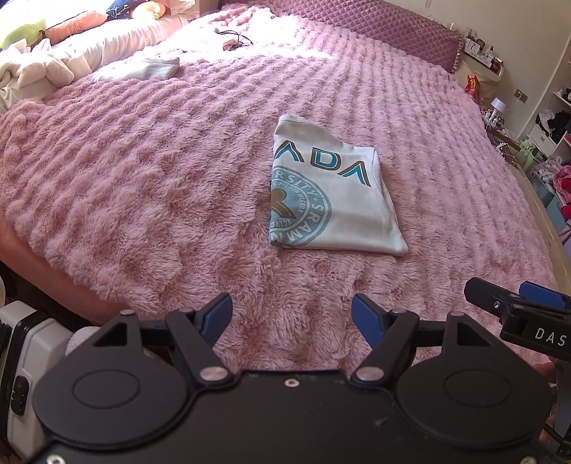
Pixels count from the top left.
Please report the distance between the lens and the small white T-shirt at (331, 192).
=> 49.3 cm from the camera.
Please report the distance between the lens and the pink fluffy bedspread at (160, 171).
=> 43.9 cm from the camera.
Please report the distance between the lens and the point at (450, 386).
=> 4.8 cm from the camera.
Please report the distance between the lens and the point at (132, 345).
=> 6.5 cm from the camera.
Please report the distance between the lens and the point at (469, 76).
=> 148.2 cm from the camera.
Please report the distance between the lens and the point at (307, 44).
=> 128.8 cm from the camera.
